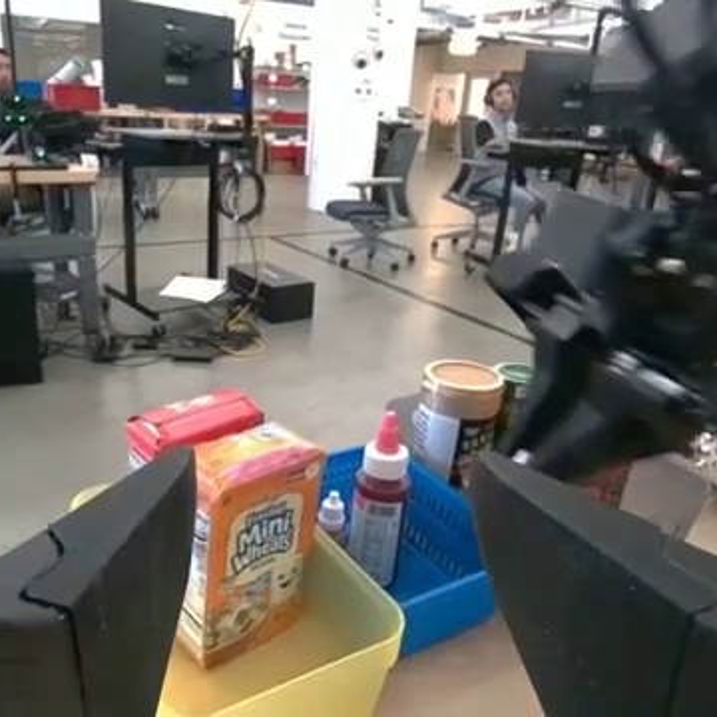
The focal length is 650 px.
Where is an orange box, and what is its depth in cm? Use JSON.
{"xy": [259, 467], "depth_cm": 32.7}
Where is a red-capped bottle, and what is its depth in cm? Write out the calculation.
Location: (379, 508)
Endpoints: (356, 494), (407, 502)
Size in the image = √((407 - 356)² + (502 - 494)²) = 52 px
Real size ≈ 3.2 cm
Distance = focal length × real size / size in the image = 650 × 3.2 / 52 = 40.0 cm
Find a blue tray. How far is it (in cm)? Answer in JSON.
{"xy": [459, 600], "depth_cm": 36.5}
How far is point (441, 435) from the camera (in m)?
0.47
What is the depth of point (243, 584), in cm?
34.7
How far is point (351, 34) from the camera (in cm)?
500.6
